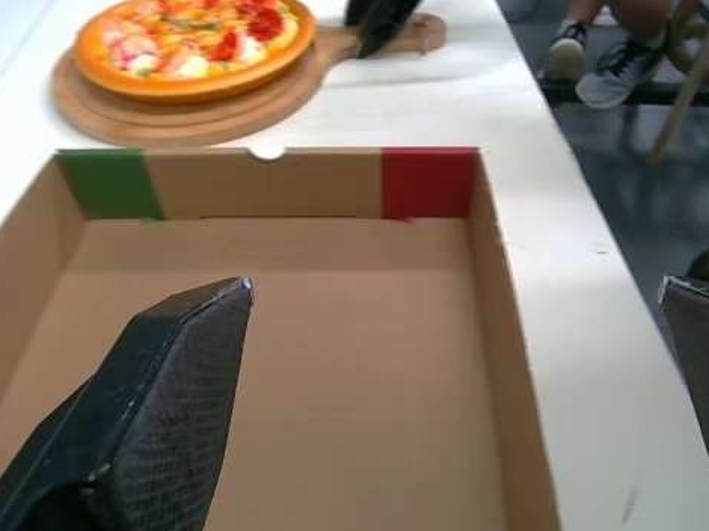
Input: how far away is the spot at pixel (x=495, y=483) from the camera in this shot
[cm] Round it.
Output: About 22 centimetres
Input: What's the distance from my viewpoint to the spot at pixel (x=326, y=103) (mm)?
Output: About 404 millimetres
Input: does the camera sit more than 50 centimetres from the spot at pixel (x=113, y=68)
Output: No
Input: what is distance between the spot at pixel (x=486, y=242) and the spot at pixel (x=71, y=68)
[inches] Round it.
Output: About 13 inches
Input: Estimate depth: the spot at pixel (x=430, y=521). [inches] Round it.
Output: About 8 inches
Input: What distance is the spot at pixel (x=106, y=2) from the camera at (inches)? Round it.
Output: About 20 inches
